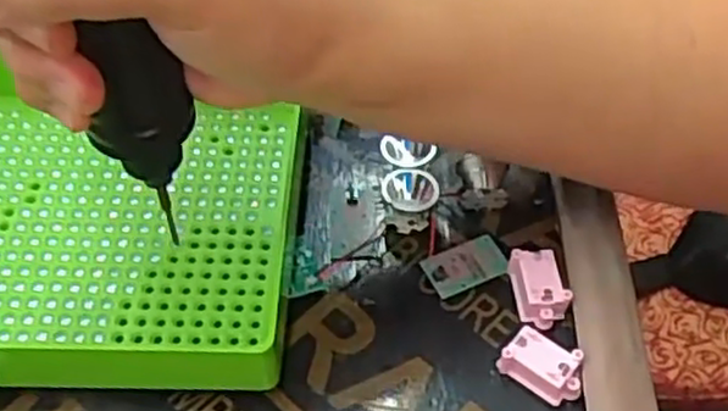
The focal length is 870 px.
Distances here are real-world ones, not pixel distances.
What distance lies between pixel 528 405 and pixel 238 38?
0.172m

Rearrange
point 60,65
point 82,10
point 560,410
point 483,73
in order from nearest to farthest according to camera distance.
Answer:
1. point 82,10
2. point 60,65
3. point 483,73
4. point 560,410

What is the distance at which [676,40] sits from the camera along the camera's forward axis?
291mm

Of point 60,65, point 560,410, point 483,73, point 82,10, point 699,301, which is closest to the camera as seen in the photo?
point 82,10

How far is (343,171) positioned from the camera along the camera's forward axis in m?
0.387

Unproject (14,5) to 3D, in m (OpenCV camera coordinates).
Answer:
(-0.081, -0.046, 0.205)

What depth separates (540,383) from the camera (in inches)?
12.23

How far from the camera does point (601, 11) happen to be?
0.941 feet

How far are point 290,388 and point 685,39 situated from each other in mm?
187

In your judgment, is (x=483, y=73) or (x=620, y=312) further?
(x=620, y=312)

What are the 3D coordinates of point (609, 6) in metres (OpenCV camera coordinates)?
(0.082, -0.066, 0.288)

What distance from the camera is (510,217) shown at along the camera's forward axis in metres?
0.373

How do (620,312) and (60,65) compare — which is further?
(620,312)

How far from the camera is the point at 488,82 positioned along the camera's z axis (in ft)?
0.916

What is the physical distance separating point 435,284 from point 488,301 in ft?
0.071

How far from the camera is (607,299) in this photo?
1.077 feet

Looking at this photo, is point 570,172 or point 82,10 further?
point 570,172

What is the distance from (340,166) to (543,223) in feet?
0.305

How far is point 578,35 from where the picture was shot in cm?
28.3

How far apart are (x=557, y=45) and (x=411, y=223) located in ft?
0.362

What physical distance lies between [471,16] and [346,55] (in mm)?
44

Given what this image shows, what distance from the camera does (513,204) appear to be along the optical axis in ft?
1.217

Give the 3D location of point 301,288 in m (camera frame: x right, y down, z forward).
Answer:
(-0.024, 0.033, 0.342)
